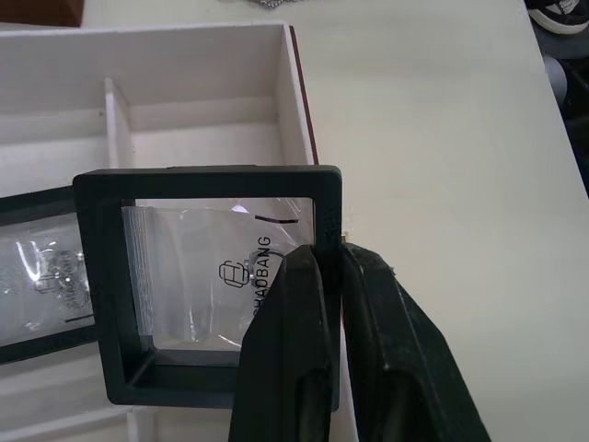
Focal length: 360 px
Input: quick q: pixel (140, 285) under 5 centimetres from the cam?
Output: no
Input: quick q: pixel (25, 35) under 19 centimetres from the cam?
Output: yes
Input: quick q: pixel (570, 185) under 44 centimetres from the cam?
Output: yes
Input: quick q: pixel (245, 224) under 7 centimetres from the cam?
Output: no
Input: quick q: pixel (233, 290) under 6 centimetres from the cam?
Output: no
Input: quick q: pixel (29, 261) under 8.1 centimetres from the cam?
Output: no
